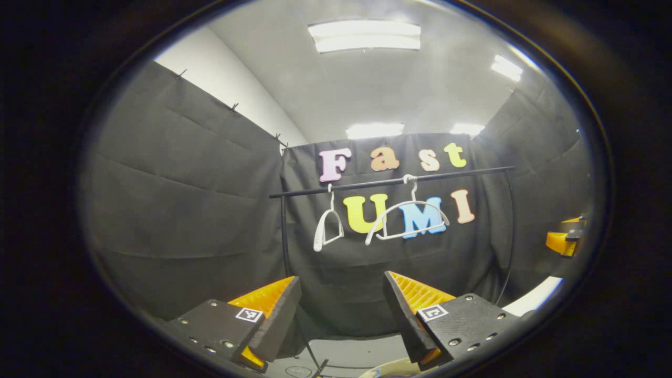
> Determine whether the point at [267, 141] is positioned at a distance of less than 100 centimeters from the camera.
no
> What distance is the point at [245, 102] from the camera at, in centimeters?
It's roughly 138.6 centimeters from the lens.
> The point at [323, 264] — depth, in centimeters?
About 110.4 centimeters from the camera.
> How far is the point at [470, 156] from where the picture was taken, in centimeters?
That's 100.4 centimeters.
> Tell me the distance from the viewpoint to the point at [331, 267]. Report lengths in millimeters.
That's 1086 millimeters.
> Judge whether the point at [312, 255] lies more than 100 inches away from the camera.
no
